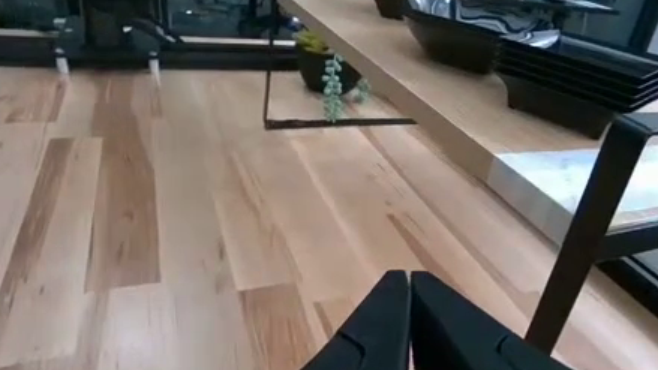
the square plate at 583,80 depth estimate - 19 centimetres
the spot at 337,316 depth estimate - 29 centimetres
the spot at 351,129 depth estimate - 54 centimetres
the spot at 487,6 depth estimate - 30 centimetres
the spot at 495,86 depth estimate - 25 centimetres
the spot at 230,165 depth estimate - 45 centimetres
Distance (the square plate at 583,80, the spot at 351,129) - 36 centimetres
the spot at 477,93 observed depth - 23 centimetres
